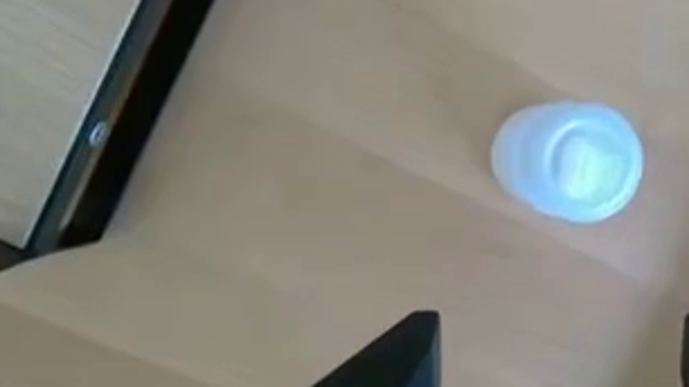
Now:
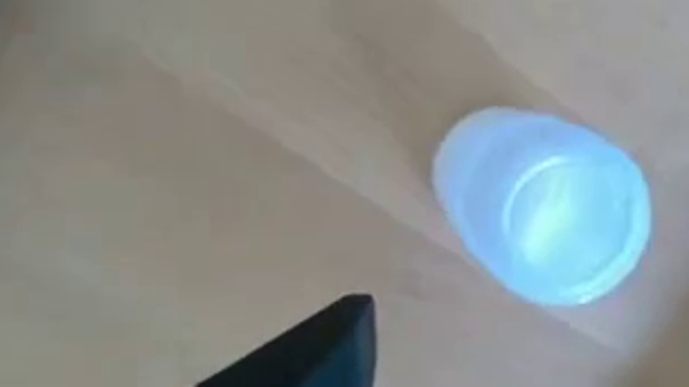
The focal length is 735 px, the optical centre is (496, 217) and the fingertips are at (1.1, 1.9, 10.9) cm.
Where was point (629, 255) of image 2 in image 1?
[633, 178]
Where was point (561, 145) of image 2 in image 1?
[578, 115]
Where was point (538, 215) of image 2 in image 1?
[568, 162]
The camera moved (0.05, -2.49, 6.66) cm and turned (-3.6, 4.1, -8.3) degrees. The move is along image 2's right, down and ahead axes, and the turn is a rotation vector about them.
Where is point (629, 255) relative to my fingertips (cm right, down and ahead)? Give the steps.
Same point in image 1: (633, 178)
Lens distortion: small
Without the rotation = (633, 178) rotated by (3.6, -4.1, 8.3) degrees = (587, 149)
Disparity in y = 149 - 255 = -106 px
Pixels from centre = 149 - 217 = -68 px
Depth = (focal length * move down - pixels from centre * move ahead) / disparity = (735 * (-2.49) - (-68) * 6.66) / (-106) = (-1830.15 - (-452.88)) / (-106) = -1377.27 / (-106) = 13.0 cm
Right of the camera = (x - centre x) * depth / focal length = (629 - 496) * 13.0 / 735 = 2.4 cm
Down from the camera = (y - centre y) * depth / focal length = (255 - 217) * 13.0 / 735 = 0.7 cm
From the fingertips = (right, down, depth) - fingertips = (2.4, 0.7, 13.0) - (1.1, 1.9, 10.9) = (1.3, -1.2, 2.1) cm
Would the fingertips close on that exact spot? no
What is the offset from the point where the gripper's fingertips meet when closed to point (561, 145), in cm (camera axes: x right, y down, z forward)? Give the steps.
Same point in image 1: (578, 115)
Lens distortion: small
Without the rotation = (578, 115) rotated by (3.6, -4.1, 8.3) degrees = (543, 78)
Disparity in y = 78 - 145 = -67 px
Pixels from centre = 78 - 217 = -139 px
Depth = (focal length * move down - pixels from centre * move ahead) / disparity = (735 * (-2.49) - (-139) * 6.66) / (-67) = (-1830.15 - (-925.74)) / (-67) = -904.41 / (-67) = 13.5 cm
Right of the camera = (x - centre x) * depth / focal length = (561 - 496) * 13.5 / 735 = 1.2 cm
Down from the camera = (y - centre y) * depth / focal length = (145 - 217) * 13.5 / 735 = -1.3 cm
From the fingertips = (right, down, depth) - fingertips = (1.2, -1.3, 13.5) - (1.1, 1.9, 10.9) = (0.1, -3.2, 2.6) cm
Would the fingertips close on that exact spot? no
